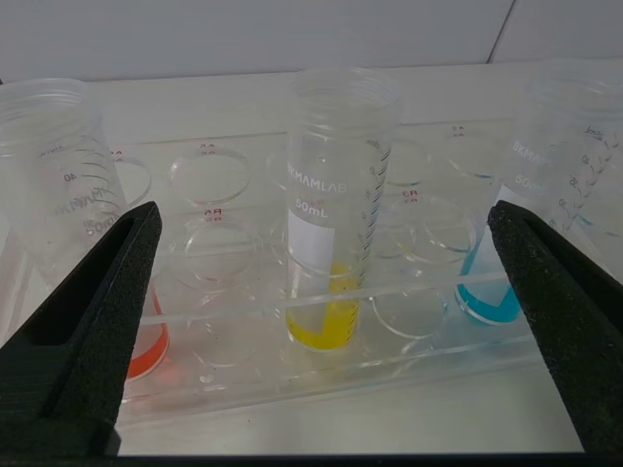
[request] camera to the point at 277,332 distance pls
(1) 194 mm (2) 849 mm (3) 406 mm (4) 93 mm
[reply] (1) 194 mm
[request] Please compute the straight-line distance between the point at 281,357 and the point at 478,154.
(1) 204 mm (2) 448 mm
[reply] (1) 204 mm
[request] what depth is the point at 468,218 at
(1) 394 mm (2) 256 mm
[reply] (2) 256 mm
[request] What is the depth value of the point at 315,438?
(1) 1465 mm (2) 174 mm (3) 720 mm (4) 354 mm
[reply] (2) 174 mm
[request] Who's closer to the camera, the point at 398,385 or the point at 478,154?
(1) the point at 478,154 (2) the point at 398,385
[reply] (2) the point at 398,385
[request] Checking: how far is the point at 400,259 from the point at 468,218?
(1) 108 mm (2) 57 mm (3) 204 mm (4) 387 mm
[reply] (2) 57 mm
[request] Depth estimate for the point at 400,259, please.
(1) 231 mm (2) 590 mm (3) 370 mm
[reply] (1) 231 mm
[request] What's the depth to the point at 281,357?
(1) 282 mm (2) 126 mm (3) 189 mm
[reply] (3) 189 mm
